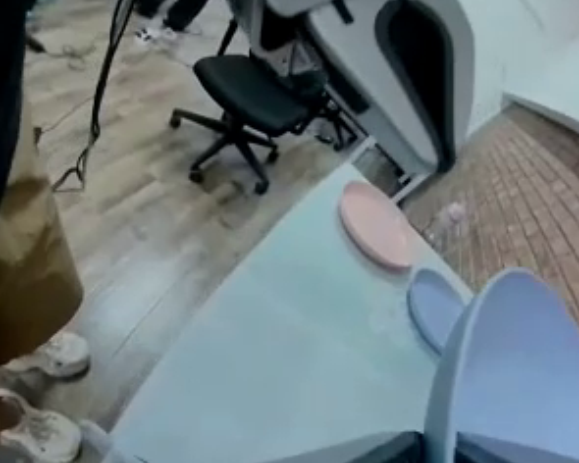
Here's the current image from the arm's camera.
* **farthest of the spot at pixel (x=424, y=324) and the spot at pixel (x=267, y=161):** The spot at pixel (x=267, y=161).
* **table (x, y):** (x=269, y=352)
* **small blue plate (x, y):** (x=434, y=308)
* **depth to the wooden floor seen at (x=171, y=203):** 57 in.
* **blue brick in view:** NO.
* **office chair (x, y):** (x=258, y=104)
